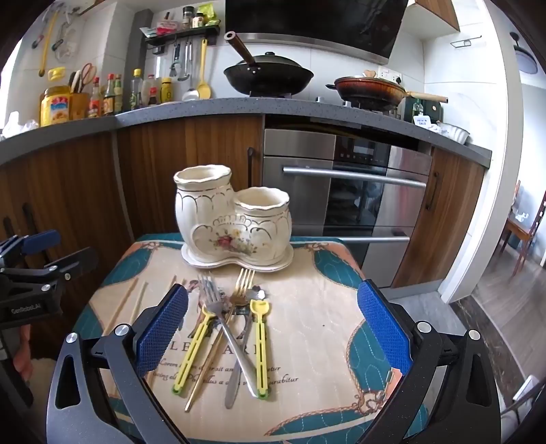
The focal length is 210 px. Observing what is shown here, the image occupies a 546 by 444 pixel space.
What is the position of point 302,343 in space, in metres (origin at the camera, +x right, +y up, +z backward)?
(0.034, -0.135, -0.214)

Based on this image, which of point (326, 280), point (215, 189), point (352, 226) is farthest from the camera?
point (352, 226)

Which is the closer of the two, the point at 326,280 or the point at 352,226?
the point at 326,280

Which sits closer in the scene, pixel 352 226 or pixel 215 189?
pixel 215 189

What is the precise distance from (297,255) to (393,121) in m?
0.484

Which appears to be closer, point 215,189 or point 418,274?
point 215,189

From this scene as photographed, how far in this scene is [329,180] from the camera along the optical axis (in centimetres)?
59.4

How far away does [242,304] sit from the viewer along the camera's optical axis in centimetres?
26.7

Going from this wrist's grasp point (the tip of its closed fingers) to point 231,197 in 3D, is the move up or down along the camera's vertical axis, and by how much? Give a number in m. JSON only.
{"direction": "up", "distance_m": 0.075}

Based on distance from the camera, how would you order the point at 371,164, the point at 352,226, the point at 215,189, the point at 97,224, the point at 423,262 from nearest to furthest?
the point at 215,189 → the point at 97,224 → the point at 371,164 → the point at 352,226 → the point at 423,262

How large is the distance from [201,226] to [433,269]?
3.574 feet

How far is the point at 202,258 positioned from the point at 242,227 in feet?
0.282

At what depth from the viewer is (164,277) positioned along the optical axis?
0.296 meters

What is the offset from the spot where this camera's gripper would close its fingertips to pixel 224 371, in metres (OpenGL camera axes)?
(-0.052, -0.116, -0.048)

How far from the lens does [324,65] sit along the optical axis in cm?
86.1

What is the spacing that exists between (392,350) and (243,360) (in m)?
0.176

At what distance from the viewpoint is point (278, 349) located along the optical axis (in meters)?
0.207

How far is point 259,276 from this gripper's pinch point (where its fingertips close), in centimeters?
19.5

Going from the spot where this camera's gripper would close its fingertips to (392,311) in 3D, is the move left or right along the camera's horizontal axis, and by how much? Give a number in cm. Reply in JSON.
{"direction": "right", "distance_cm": 5.1}

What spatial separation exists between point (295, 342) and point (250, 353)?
2.07 inches

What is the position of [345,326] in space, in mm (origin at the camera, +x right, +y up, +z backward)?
(90, -127, -232)

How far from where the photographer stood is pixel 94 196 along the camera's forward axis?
1.389ft

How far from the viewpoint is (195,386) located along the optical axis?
15.3cm

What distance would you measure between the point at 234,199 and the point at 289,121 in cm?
38.9

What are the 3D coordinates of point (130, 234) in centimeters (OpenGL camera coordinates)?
(-50.9, -3.1, -62.7)

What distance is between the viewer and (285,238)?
0.984 feet

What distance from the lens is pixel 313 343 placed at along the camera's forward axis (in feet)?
0.697
